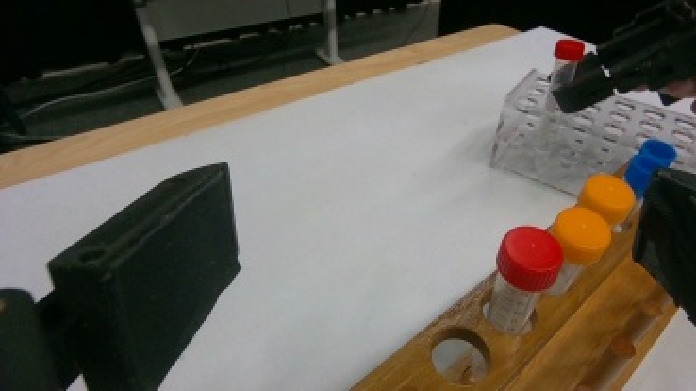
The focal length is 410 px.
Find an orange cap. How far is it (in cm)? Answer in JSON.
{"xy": [580, 227], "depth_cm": 15.5}
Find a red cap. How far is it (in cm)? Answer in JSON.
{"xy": [530, 252], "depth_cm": 13.7}
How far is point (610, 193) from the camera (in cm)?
17.3
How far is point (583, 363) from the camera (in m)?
0.23
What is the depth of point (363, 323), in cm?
25.7
